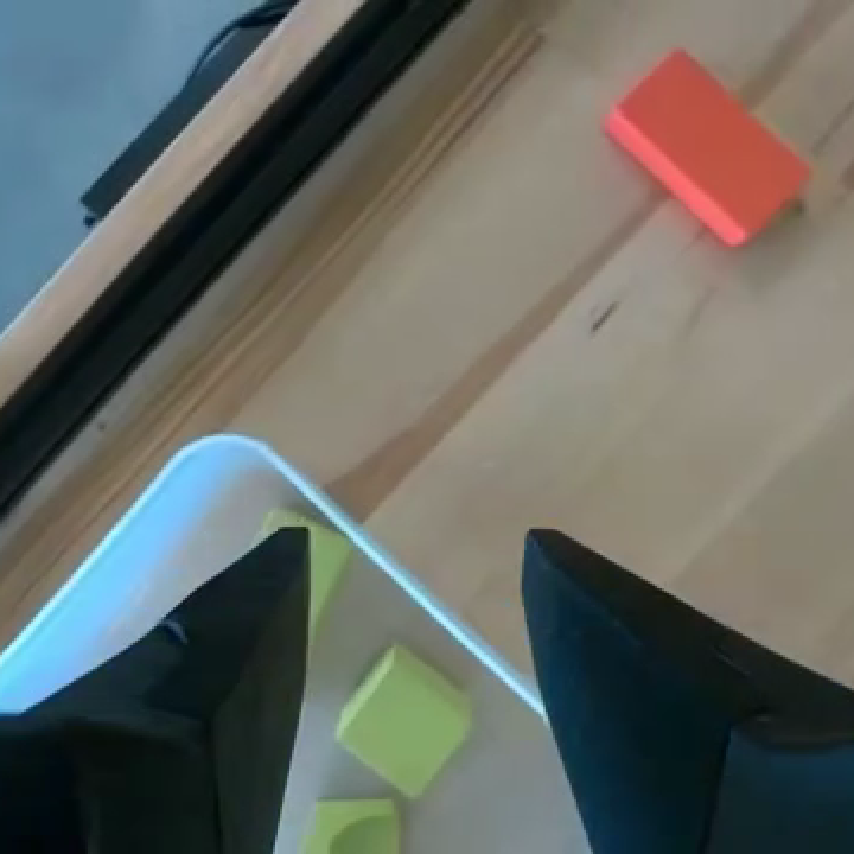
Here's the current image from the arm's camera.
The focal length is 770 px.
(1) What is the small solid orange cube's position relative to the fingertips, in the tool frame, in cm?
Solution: 9.3 to the right, 6.4 up and 16.7 forward
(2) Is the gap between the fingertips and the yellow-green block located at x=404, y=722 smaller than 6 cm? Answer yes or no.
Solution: no
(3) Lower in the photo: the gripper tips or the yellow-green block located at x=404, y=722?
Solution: the yellow-green block located at x=404, y=722
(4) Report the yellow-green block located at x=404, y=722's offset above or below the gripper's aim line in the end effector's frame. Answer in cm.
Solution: 10.6 down
